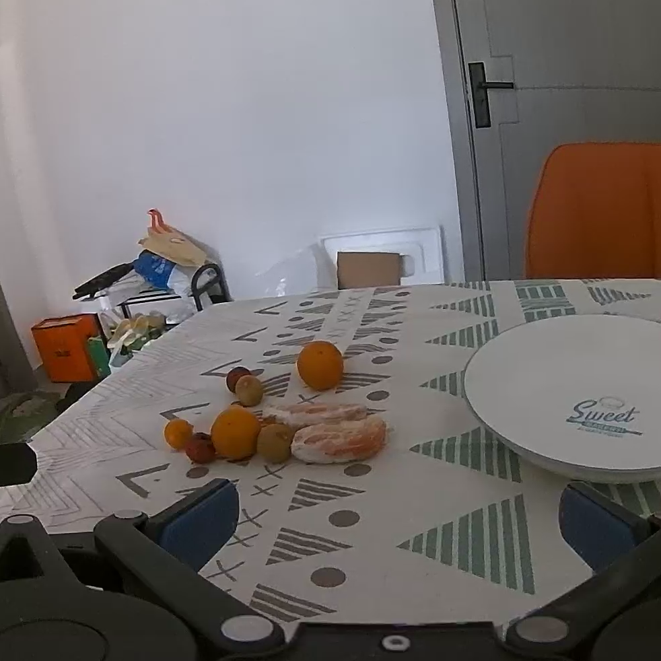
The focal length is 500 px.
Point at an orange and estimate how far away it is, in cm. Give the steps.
Position in the image: (320, 364)
Opposite edges: (320, 340), (320, 390)
Apparent size = 390 - 340 = 50 px
Real size ≈ 4.4 cm
Distance from the camera = focal length · real size / apparent size = 500 · 4.4 / 50 = 44.0 cm
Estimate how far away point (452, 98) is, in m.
1.567
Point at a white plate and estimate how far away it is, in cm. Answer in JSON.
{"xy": [596, 397], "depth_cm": 36.7}
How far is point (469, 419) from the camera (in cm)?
37.4
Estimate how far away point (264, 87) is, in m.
1.660
